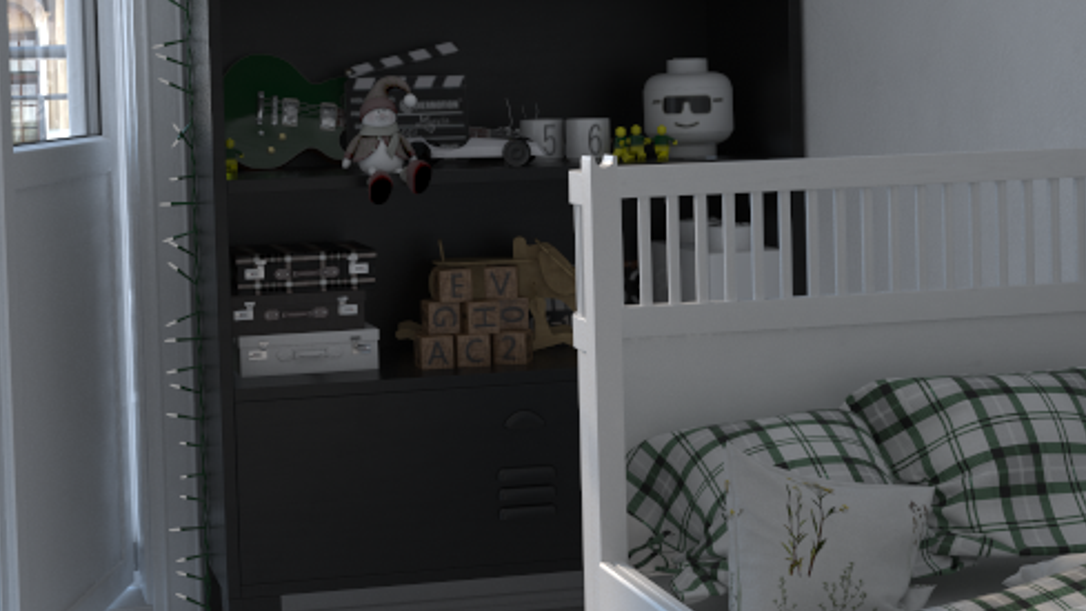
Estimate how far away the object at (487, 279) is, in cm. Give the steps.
Edge pixels: (433, 262), (571, 330)
Physical size ≈ 24.7 cm
Size in the image = √((571 - 433)² + (330 - 262)²) = 154 px
Focal length ≈ 1970 px
Depth = focal length × physical size / size in the image = 1970 × 24.7 / 154 = 316.0 cm
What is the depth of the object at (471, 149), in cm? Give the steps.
Edge pixels: (415, 151), (547, 151)
Physical size ≈ 20.4 cm
Size in the image = 547 - 415 = 132 px
Depth = focal length × physical size / size in the image = 1970 × 20.4 / 132 = 304.5 cm
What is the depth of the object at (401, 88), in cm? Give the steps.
Edge pixels: (343, 99), (464, 99)
Physical size ≈ 19.4 cm
Size in the image = 464 - 343 = 121 px
Depth = focal length × physical size / size in the image = 1970 × 19.4 / 121 = 315.9 cm
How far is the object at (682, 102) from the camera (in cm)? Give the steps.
Edge pixels: (688, 57), (688, 159)
Physical size ≈ 16.3 cm
Size in the image = 159 - 57 = 102 px
Depth = focal length × physical size / size in the image = 1970 × 16.3 / 102 = 314.8 cm
